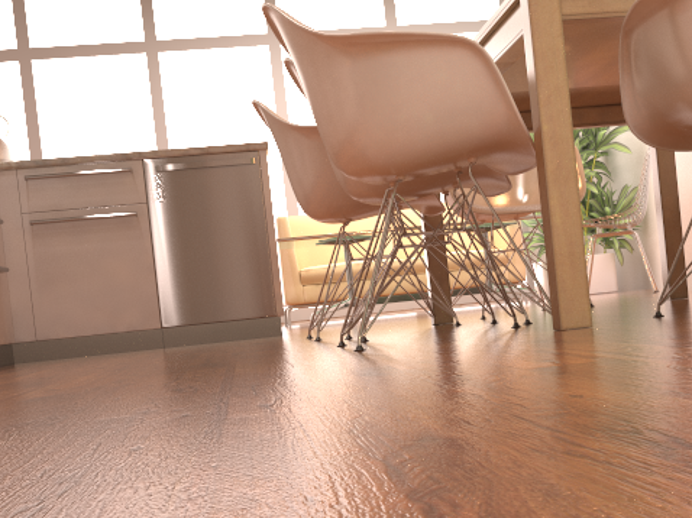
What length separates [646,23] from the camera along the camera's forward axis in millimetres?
2912

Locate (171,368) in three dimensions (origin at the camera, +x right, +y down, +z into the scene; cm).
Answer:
(-42, 27, 314)

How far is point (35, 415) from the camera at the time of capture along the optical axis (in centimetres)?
179

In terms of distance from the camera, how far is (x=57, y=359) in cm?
593

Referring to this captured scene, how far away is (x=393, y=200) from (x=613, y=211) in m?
6.96

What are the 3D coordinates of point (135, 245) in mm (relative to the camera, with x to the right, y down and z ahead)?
(-944, -56, 5956)

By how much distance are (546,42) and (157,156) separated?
332 cm

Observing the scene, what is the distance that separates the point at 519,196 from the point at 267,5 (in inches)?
105

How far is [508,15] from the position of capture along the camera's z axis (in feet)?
10.4

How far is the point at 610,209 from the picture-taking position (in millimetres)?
9629

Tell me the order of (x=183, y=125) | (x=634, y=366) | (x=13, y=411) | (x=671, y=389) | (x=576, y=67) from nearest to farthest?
(x=671, y=389) < (x=634, y=366) < (x=13, y=411) < (x=576, y=67) < (x=183, y=125)

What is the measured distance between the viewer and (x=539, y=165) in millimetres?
2948

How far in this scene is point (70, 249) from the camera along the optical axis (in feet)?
19.5

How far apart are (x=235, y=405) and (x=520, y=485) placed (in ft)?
2.98

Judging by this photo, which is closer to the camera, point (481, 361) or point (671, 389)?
point (671, 389)

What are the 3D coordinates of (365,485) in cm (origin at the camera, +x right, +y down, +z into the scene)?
(1, 13, 75)

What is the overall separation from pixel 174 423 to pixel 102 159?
185 inches

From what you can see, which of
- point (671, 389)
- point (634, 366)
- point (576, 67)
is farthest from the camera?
point (576, 67)

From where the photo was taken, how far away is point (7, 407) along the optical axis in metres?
2.11

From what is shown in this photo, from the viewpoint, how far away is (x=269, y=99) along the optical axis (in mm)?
11181

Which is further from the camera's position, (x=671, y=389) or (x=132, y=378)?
(x=132, y=378)

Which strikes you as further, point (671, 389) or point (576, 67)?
point (576, 67)

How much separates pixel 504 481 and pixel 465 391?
686mm
